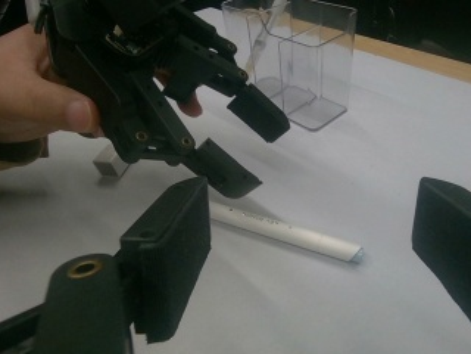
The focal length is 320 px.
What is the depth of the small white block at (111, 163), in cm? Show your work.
Physical span ≈ 2.6 cm
Opposite edges: (100, 153), (122, 174)
Span in the image = √((122 − 100)² + (174 − 153)²) = 30 px
Distance from the camera = focal length × physical span / span in the image = 320 × 2.6 / 30 = 27.7 cm
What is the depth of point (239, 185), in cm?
18.6
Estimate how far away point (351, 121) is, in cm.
33.4
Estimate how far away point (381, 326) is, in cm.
18.0
